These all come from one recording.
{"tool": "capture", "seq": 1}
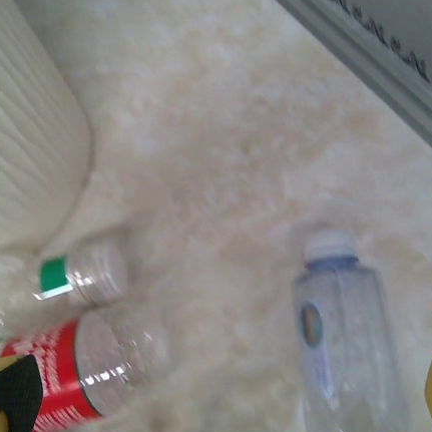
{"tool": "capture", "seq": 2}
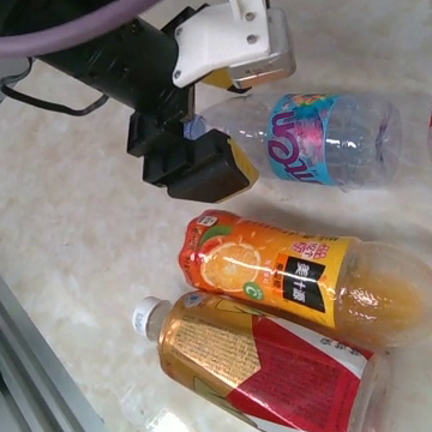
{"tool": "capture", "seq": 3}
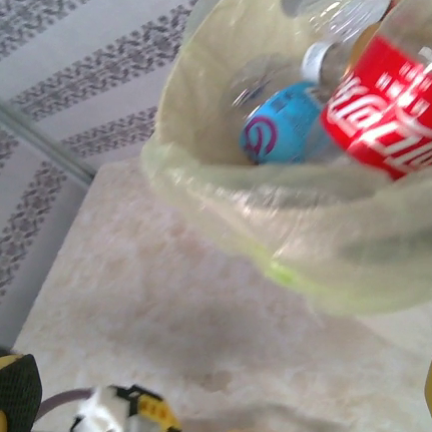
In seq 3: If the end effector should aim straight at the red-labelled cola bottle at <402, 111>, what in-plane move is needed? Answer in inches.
right 2.8 and up 1.7
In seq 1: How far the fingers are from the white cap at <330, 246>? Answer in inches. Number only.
6.8
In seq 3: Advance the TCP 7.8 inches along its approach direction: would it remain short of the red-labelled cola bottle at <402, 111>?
no
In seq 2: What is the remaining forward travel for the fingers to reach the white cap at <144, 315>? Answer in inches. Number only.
7.7
